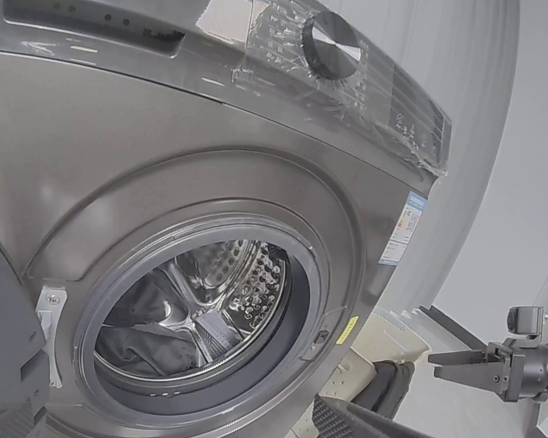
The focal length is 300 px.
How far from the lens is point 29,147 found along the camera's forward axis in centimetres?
15.4

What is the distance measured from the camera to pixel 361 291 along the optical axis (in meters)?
0.464

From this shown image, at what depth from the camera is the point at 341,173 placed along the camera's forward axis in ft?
1.100

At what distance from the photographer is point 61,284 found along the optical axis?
20.6 centimetres

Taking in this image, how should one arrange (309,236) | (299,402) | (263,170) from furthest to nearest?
(299,402)
(309,236)
(263,170)

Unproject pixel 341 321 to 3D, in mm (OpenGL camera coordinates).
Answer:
(112, -158, -471)

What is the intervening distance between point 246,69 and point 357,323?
0.430 m

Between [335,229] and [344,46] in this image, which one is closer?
[344,46]

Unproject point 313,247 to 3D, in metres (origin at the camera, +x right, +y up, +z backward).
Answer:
(0.047, -0.033, -0.365)

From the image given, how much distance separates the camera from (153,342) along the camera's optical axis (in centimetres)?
49.8

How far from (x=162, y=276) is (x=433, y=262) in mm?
2031

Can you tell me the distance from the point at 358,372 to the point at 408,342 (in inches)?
14.83

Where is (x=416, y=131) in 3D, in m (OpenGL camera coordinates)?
(0.186, 0.111, -0.385)

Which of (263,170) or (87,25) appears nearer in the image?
(87,25)

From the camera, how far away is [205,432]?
40.4 centimetres

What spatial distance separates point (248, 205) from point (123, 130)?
138 millimetres

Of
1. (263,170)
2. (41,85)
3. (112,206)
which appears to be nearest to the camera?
(41,85)

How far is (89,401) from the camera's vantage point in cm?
26.1

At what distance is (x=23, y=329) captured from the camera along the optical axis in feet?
0.446

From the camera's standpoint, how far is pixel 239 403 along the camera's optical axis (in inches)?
16.46

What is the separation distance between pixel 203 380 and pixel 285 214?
0.321 meters

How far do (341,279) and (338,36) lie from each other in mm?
299

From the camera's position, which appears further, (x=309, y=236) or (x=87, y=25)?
(x=309, y=236)
